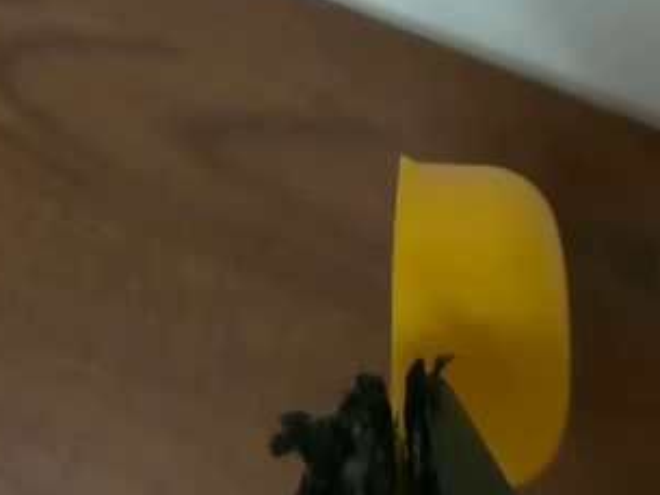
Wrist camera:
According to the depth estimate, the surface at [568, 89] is 37.5 cm from the camera.
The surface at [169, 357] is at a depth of 31.6 cm.
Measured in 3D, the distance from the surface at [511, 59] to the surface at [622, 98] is 6.5 cm.
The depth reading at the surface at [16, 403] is 30.7 cm.
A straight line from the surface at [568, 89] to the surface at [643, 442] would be 18.5 cm long.
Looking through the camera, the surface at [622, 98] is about 37.4 cm away.
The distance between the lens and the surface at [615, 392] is 32.8 cm.
